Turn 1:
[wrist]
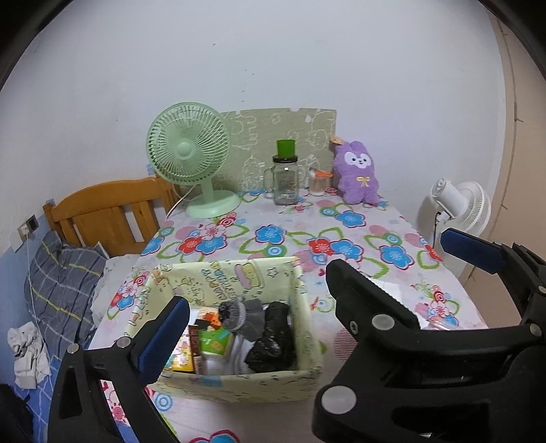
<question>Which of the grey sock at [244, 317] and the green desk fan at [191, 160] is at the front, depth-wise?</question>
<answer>grey sock</answer>
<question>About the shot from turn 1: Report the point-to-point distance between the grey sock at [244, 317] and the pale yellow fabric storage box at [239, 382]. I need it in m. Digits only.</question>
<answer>0.104</answer>
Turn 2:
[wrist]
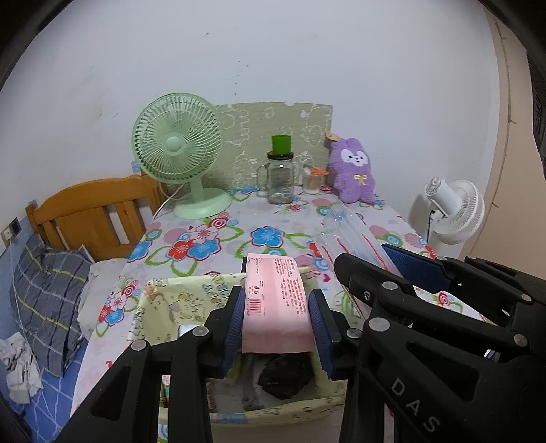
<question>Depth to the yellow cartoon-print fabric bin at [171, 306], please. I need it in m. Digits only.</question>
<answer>0.235</answer>
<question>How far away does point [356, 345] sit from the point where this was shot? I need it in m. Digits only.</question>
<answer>0.067</answer>
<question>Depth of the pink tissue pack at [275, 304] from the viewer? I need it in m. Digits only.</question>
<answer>0.121</answer>
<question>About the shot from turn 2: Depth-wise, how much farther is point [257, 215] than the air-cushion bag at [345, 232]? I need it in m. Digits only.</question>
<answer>0.403</answer>
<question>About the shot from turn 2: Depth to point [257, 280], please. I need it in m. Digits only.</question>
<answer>0.139</answer>
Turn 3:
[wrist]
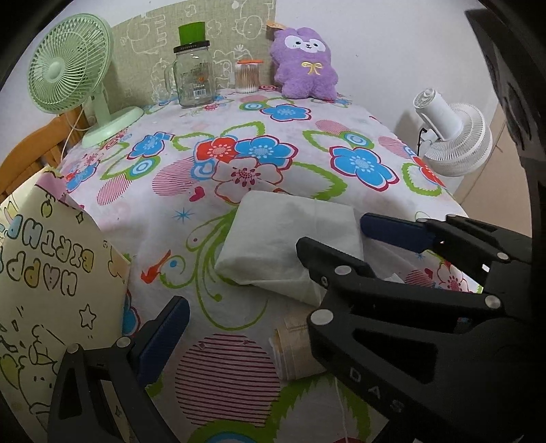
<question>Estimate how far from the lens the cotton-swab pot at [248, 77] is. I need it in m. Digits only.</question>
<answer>0.360</answer>
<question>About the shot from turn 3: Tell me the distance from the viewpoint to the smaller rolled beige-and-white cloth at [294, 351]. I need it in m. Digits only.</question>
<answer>0.092</answer>
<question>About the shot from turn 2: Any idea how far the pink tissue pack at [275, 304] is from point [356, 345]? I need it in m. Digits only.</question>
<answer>0.062</answer>
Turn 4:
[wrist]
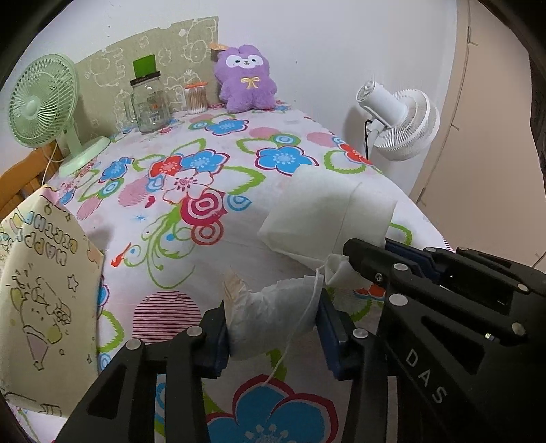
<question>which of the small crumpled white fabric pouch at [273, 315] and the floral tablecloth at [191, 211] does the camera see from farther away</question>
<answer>floral tablecloth</answer>
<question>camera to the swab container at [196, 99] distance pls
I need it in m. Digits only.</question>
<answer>0.410</answer>
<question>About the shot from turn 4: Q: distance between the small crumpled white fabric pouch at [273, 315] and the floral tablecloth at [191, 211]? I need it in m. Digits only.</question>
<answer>0.152</answer>
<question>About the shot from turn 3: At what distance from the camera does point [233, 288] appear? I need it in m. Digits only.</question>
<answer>0.125</answer>
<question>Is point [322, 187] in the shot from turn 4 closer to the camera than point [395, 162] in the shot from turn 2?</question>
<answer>yes</answer>
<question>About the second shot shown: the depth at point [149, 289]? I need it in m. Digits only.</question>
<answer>0.206</answer>
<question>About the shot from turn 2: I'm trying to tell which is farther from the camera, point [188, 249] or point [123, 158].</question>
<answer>point [123, 158]</answer>
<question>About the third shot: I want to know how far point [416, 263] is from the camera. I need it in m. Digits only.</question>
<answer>0.136</answer>
